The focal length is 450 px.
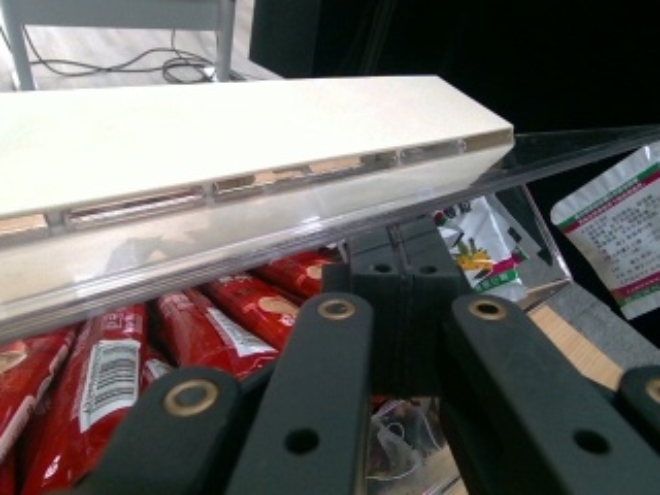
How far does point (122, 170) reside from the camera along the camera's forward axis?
5.66 inches

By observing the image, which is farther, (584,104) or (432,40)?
(432,40)

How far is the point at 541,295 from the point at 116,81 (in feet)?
6.799

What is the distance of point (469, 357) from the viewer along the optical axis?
69mm

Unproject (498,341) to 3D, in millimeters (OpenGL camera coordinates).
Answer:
(26, -15, -68)

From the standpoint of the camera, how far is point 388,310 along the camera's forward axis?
90 mm

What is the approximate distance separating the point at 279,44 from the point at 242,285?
2.133 meters

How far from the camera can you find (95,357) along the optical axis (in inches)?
4.58

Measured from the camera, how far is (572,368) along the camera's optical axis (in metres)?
0.060

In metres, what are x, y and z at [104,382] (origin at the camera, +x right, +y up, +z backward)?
(-0.052, -0.031, -0.106)

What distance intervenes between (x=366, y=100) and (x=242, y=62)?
7.644ft

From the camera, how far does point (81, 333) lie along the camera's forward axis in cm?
14.1

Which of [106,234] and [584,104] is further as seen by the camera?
[584,104]

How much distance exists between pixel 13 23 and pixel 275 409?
1943mm

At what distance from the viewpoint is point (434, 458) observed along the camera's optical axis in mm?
298

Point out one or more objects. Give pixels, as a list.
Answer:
- clear hinged lid (580, 149)

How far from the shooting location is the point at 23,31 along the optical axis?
1.539 metres

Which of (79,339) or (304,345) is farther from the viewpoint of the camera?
(79,339)
